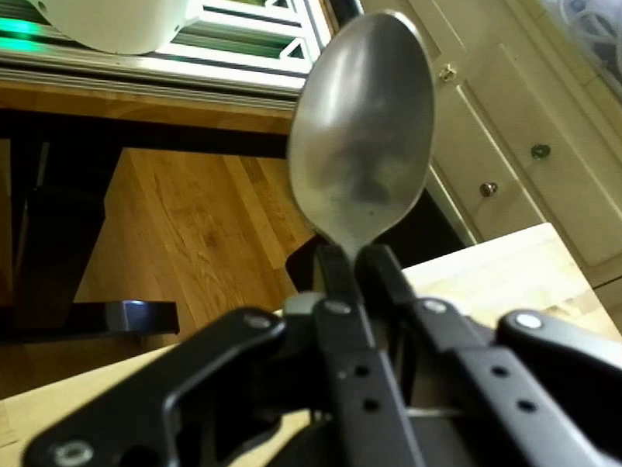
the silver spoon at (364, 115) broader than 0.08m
No

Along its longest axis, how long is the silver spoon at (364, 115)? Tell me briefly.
Around 0.068m, longest side.

